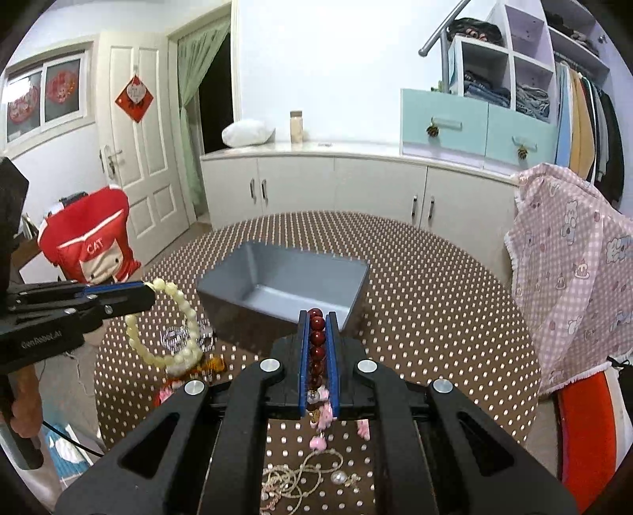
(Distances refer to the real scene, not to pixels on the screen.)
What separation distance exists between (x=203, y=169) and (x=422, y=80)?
1290 mm

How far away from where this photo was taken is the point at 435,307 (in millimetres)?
262

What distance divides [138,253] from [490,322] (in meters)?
2.09

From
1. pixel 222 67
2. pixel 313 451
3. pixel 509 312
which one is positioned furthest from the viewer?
pixel 222 67

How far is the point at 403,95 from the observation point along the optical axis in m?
0.77

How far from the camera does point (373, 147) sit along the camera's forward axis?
109.3cm

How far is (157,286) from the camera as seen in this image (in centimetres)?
14.8

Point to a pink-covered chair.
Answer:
(574,277)

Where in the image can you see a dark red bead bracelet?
[316,345]

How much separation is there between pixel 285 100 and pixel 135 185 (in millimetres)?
1271

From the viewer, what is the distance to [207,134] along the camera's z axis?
6.806 feet

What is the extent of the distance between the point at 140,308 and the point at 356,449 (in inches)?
7.18

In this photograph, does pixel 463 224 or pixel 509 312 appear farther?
pixel 463 224

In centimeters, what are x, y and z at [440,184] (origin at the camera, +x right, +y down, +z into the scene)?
(47.7, -28.5, 82.0)

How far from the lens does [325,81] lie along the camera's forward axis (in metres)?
1.14

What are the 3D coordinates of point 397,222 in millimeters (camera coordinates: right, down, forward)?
(161, -72, 464)

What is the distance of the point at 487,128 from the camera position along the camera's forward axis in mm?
698

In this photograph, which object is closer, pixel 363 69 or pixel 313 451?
pixel 313 451

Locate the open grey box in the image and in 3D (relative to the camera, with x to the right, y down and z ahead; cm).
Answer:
[289, 281], at (-3.0, 2.6, 28.0)

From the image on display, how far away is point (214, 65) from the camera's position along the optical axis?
1544mm
